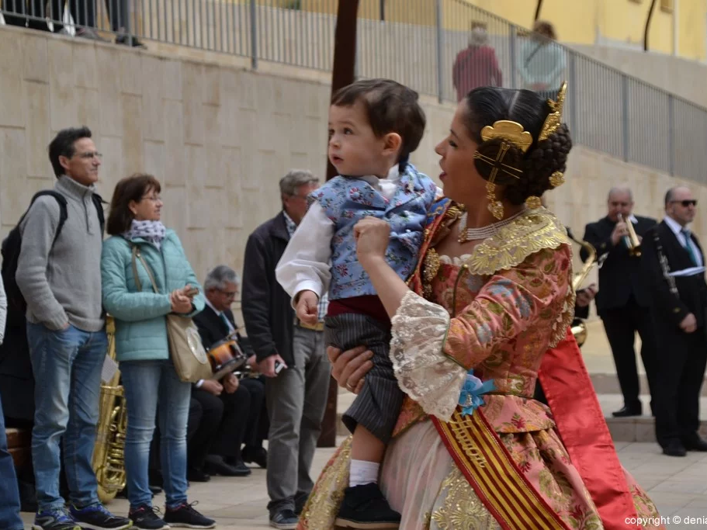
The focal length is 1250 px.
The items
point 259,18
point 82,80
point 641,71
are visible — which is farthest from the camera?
point 641,71

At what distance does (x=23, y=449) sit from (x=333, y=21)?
7087mm

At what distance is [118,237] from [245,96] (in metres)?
4.65

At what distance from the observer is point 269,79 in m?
11.7

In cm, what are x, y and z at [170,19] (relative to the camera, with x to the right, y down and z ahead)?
(-160, -215, 1088)

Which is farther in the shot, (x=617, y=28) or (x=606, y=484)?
(x=617, y=28)

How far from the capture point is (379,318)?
10.7 feet

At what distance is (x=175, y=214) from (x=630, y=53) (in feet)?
46.9

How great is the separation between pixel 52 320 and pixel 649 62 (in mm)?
18428

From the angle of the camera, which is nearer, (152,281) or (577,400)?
(577,400)

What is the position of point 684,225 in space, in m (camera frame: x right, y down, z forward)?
(2.62, -0.31, 9.88)

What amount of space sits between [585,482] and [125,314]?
4084 millimetres

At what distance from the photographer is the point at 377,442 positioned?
10.3ft

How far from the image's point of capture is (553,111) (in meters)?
3.04

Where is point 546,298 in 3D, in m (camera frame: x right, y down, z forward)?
(0.46, 0.08, 2.97)

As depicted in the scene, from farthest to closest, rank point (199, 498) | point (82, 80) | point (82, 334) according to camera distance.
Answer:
point (82, 80) → point (199, 498) → point (82, 334)

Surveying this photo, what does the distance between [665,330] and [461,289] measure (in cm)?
691

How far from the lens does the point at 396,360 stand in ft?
9.68

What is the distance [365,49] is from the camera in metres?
13.9

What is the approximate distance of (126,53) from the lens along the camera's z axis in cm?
995

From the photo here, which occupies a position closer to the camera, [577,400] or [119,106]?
[577,400]

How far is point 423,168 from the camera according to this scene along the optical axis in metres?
13.9

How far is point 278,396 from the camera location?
6916 millimetres
